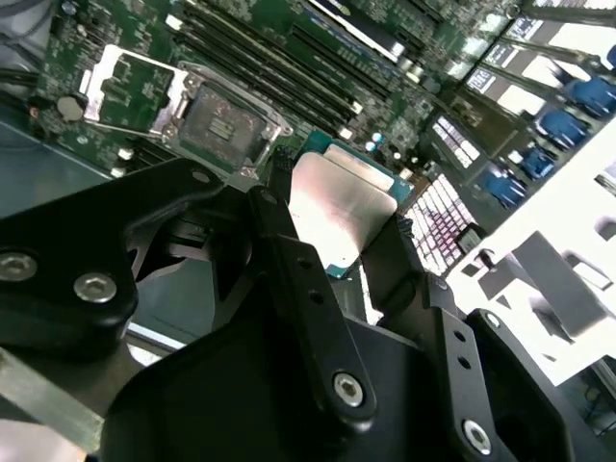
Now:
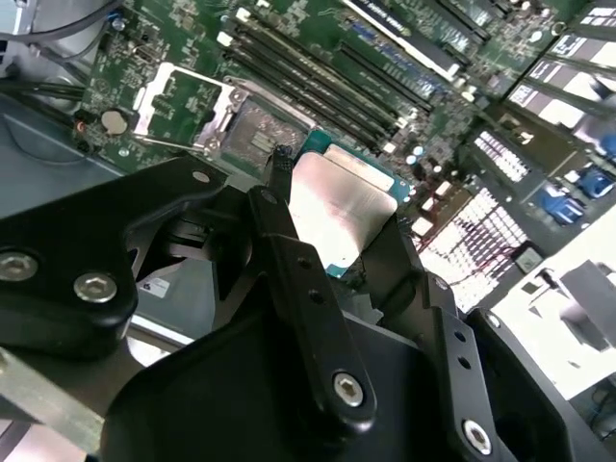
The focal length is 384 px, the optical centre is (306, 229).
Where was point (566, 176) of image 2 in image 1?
[510, 157]
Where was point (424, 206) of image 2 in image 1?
hidden
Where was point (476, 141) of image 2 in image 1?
[434, 127]
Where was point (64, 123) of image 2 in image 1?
[19, 109]
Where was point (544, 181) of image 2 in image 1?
[487, 162]
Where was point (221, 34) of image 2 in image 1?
[170, 17]
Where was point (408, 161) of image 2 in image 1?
[367, 147]
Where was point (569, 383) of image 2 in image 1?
hidden
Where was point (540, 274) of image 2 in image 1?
[479, 256]
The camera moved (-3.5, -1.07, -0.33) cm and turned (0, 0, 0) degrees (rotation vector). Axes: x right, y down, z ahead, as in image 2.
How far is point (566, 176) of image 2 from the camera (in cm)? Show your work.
In image 1: (510, 157)
Lens distortion: small
Corrected for the turn = (510, 157) rotated by (0, 0, 0) degrees = (510, 157)
Parallax in x = 510 − 566 = -56 px
Pixels from centre = 510 − 306 = 204 px
Depth = (focal length × move right − pixels from centre × move ahead) ÷ parallax = (384 × (-3.5) − 204 × (-0.33)) ÷ (-56) = (-1344 − (-67.32)) ÷ (-56) = -1276.68 ÷ (-56) = 22.8 cm
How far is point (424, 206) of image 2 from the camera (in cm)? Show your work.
In image 1: hidden, so can't triangulate
Depth ≈ 33.8 cm
